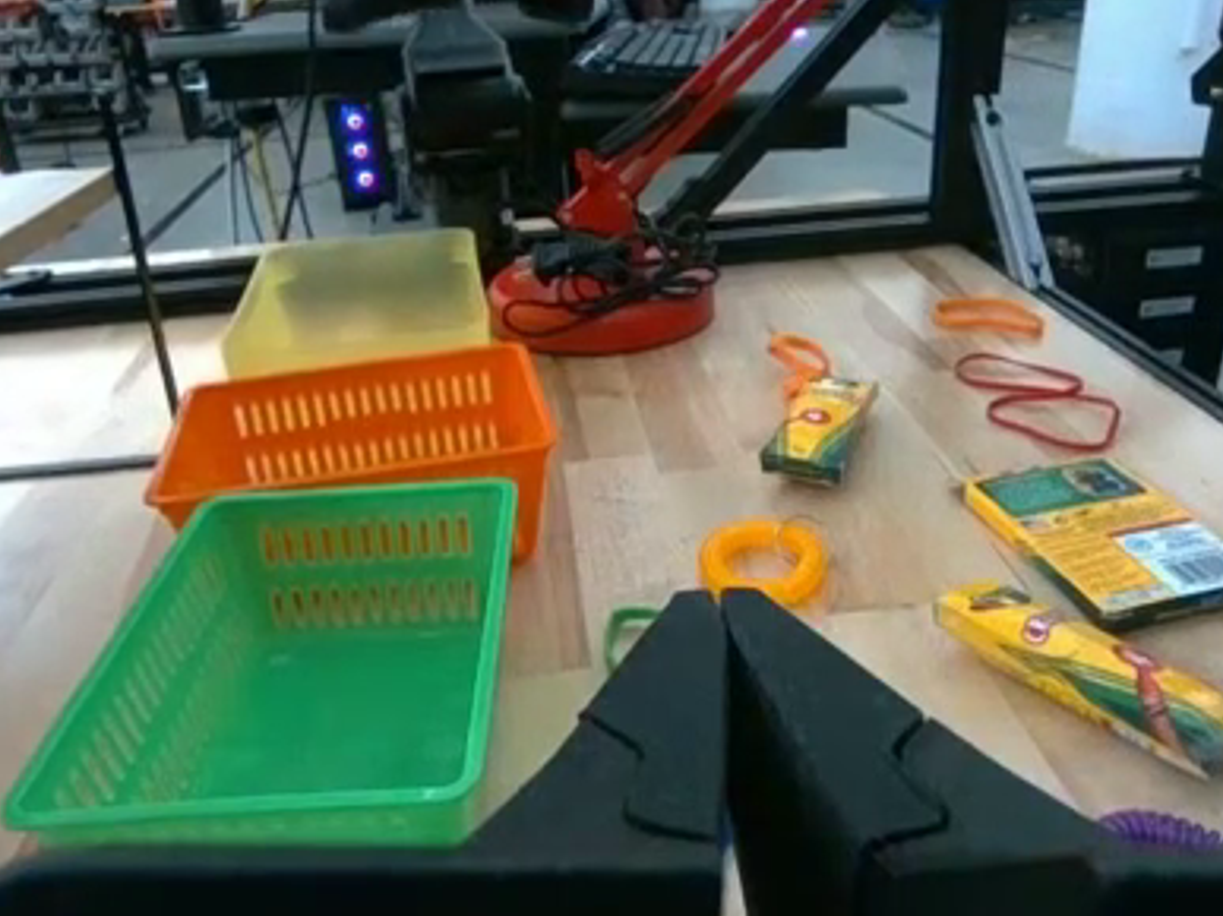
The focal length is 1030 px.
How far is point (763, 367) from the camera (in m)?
0.580
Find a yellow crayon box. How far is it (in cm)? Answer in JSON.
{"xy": [1158, 705], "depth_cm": 29.5}
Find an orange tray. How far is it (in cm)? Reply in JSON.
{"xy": [440, 412], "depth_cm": 48.0}
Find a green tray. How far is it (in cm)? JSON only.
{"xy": [279, 712], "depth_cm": 34.6}
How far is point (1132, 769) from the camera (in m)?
0.302
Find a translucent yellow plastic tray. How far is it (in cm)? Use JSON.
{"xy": [355, 298], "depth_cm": 65.5}
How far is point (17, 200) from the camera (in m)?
0.417
